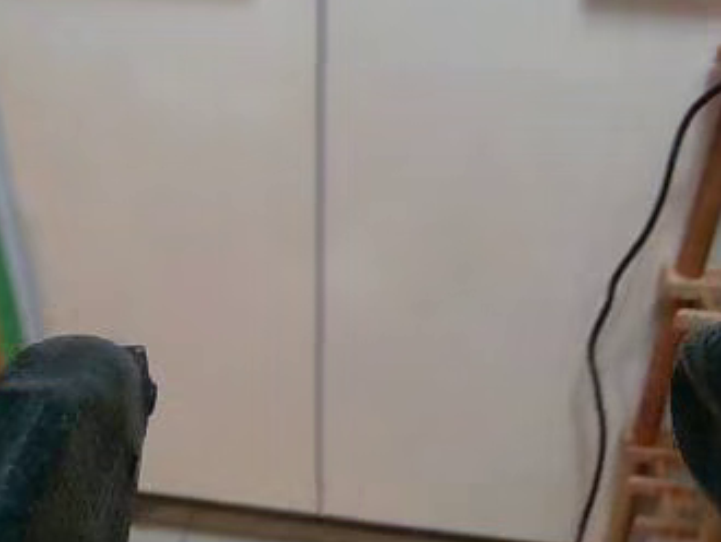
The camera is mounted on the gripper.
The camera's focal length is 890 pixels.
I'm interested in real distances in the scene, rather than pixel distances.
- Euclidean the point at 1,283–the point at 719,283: 640 mm
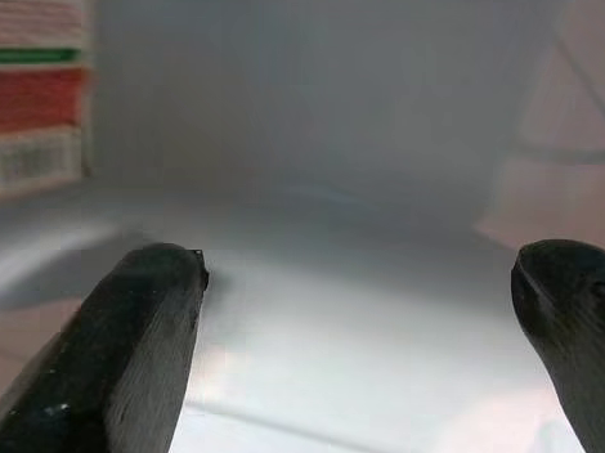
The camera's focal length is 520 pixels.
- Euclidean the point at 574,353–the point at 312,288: 179 mm
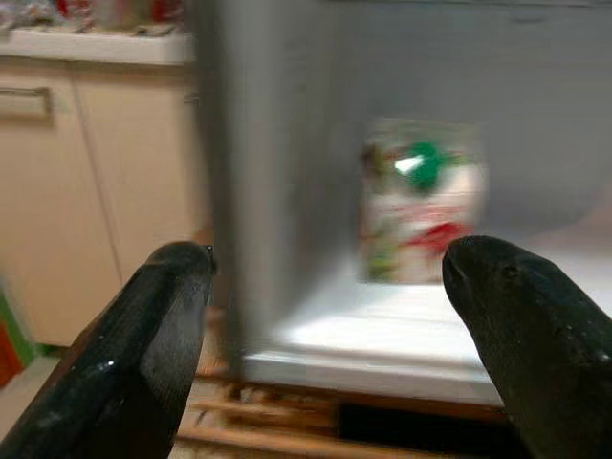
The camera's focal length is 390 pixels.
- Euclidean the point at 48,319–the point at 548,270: 1143 mm
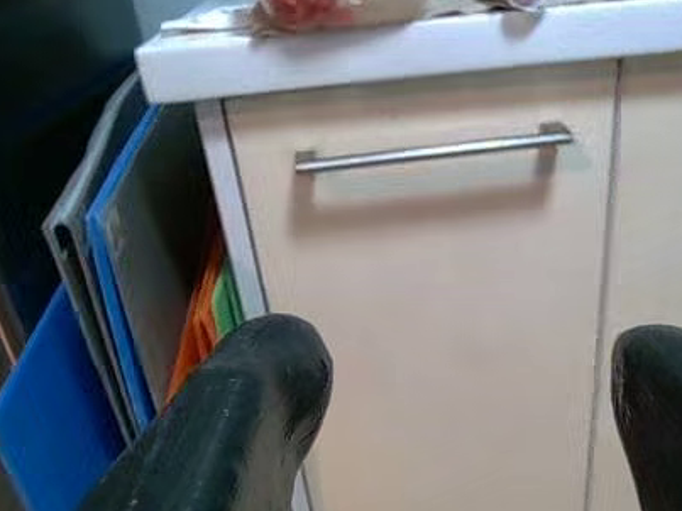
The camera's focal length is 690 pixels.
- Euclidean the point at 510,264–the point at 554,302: 58 mm
